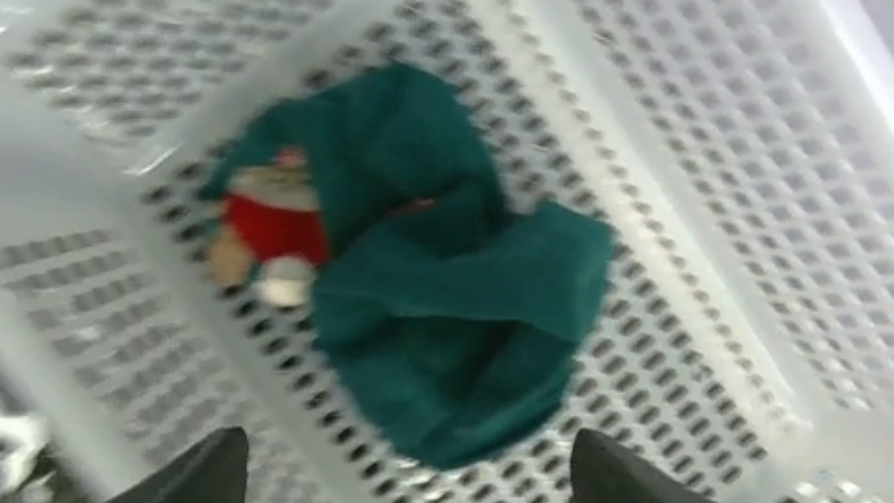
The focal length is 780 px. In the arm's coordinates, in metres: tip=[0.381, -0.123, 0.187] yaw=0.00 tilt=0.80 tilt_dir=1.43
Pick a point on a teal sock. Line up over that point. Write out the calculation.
Teal sock: at (448, 312)
Where the gripper would land: (358, 369)
Offset right in the image ~ 0.027 m
Offset up in the image ~ 0.022 m
Image right, in the arm's axes = (cos(yaw), sin(yaw)) = (cos(0.00), sin(0.00)) = (1.000, 0.000)
Image up, in the arm's axes = (-sin(yaw), cos(yaw)) = (0.000, 1.000)
Move = offset right * image right + offset up * image up = 0.027 * (1.000, 0.000) + 0.022 * (0.000, 1.000) = (0.027, 0.022) m
New position = tip + move = (0.381, -0.123) + (0.027, 0.022) = (0.408, -0.101) m
Distance to move = sqrt(0.027**2 + 0.022**2) = 0.035 m
Lined up before moving (within 0.02 m)? 0.035 >= 0.02, so no
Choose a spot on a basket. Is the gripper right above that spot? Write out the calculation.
Basket: at (705, 123)
Where the gripper would land: (358, 369)
Offset right in the image ~ 0.136 m
Offset up in the image ~ 0.093 m
Image right, in the arm's axes = (cos(yaw), sin(yaw)) = (cos(0.00), sin(0.00)) = (1.000, 0.000)
Image up, in the arm's axes = (-sin(yaw), cos(yaw)) = (0.000, 1.000)
Move = offset right * image right + offset up * image up = 0.136 * (1.000, 0.000) + 0.093 * (0.000, 1.000) = (0.136, 0.093) m
New position = tip + move = (0.381, -0.123) + (0.136, 0.093) = (0.517, -0.030) m
Distance to move = sqrt(0.136**2 + 0.093**2) = 0.165 m
Lined up (within 0.02 m)? 0.165 >= 0.02, so no
